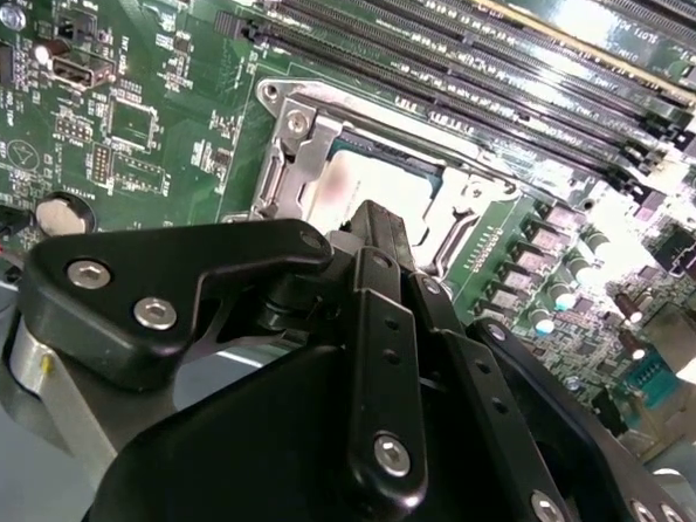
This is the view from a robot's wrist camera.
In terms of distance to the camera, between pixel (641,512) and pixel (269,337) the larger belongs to pixel (269,337).
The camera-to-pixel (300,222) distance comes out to 120 millimeters.
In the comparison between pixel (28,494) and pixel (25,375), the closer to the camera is pixel (25,375).
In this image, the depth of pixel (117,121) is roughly 171 millimeters.
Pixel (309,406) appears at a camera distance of 76 millimeters.
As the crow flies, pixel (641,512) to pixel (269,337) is 81 millimeters.
